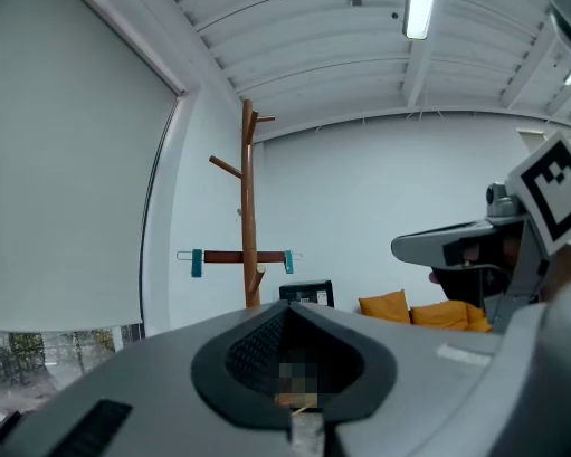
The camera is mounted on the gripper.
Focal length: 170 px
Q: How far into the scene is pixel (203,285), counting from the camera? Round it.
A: 90 cm
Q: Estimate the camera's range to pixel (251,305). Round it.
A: 35 cm
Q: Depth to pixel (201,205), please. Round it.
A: 99 cm
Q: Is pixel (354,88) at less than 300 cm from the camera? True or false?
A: true
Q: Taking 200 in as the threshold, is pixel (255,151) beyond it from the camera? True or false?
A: false
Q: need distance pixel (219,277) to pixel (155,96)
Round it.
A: 138 cm
